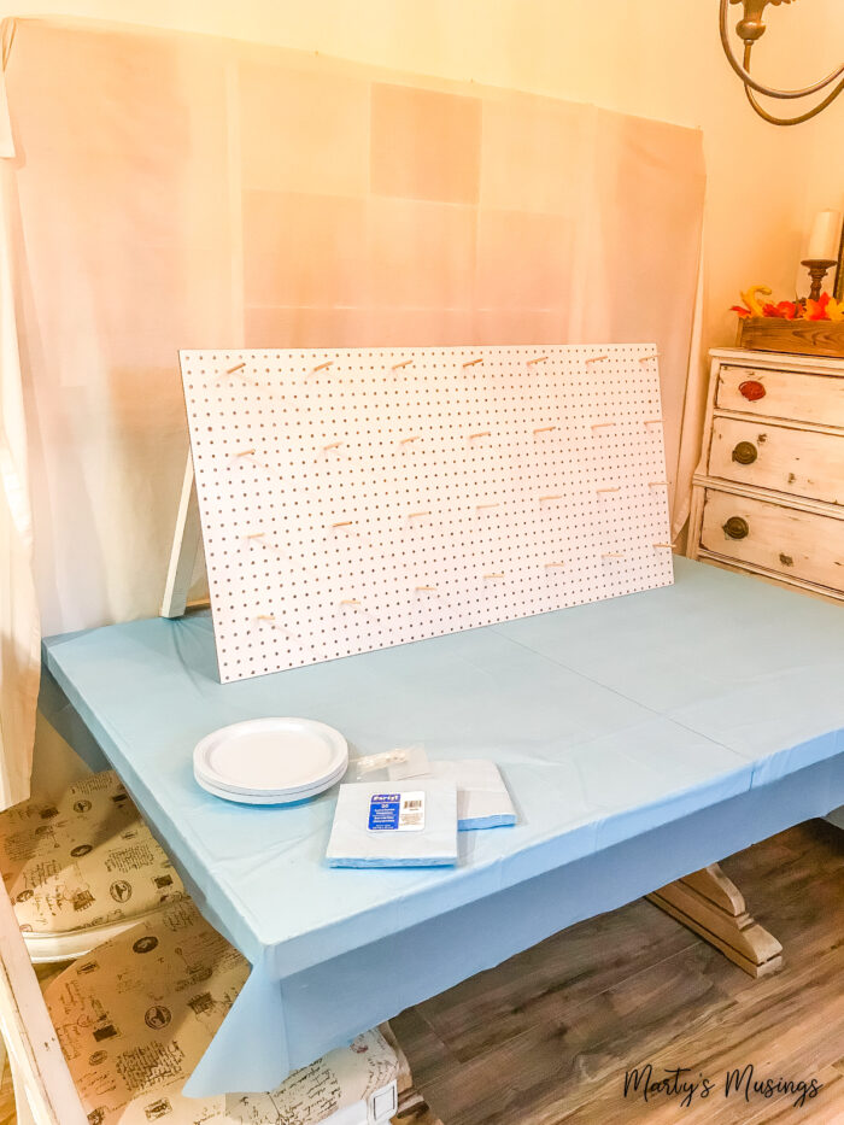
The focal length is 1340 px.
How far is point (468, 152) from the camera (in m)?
2.959
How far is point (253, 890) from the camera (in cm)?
190.1
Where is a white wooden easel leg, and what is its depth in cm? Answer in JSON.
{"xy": [182, 548], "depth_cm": 257.9}
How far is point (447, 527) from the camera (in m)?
2.698
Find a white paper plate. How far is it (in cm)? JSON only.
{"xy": [271, 757], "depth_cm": 216.2}
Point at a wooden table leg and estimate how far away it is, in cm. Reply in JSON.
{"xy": [721, 919], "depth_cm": 283.8}
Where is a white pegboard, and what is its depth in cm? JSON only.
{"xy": [418, 492], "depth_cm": 266.6}
